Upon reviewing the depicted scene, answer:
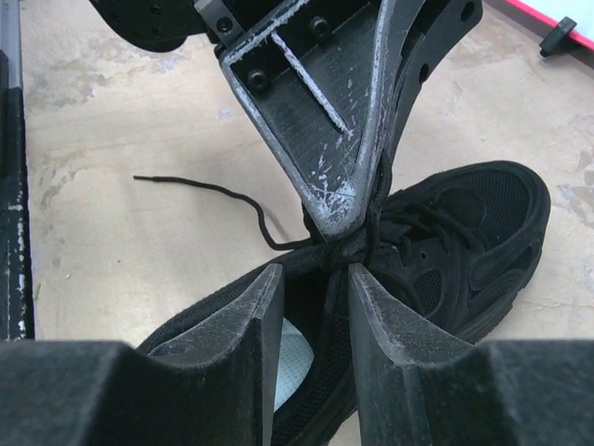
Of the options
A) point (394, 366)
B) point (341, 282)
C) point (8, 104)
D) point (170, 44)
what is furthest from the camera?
point (8, 104)

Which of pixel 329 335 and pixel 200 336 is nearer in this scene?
pixel 200 336

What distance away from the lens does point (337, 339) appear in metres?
0.159

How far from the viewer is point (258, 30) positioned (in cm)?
14.8

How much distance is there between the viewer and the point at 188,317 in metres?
0.170

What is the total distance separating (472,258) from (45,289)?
0.287 m

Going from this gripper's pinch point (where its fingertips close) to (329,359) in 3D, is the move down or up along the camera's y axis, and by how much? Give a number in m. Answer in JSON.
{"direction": "down", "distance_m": 0.036}

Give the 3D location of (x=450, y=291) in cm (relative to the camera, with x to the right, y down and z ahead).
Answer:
(7.2, 3.2, 18.4)

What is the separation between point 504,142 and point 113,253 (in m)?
0.323

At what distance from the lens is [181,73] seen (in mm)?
423

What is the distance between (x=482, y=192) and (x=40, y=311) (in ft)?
0.983

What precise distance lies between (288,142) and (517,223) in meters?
0.145

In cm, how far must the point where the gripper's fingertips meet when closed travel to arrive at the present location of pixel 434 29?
10.3

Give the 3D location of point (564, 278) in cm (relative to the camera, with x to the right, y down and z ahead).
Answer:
(17.9, 3.7, 25.7)

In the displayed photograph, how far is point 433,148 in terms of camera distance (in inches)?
13.05

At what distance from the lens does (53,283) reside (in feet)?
0.979

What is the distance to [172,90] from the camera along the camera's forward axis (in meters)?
0.408

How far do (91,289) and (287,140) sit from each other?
0.221m

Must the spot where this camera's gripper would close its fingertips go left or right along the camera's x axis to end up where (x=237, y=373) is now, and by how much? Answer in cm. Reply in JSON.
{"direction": "left", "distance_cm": 1.6}

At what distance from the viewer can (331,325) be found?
0.159 m

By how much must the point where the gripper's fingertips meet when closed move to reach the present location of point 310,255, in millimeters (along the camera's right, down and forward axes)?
(-1, -4, 17)

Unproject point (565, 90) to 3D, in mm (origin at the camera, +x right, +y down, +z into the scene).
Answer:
(246, -121, 354)

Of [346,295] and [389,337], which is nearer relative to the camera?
[389,337]

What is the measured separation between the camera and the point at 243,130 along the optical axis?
1.201 feet

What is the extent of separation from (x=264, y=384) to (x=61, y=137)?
38.0cm

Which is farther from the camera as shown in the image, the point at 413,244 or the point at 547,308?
the point at 547,308

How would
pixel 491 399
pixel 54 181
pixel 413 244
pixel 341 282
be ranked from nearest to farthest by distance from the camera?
1. pixel 491 399
2. pixel 341 282
3. pixel 413 244
4. pixel 54 181
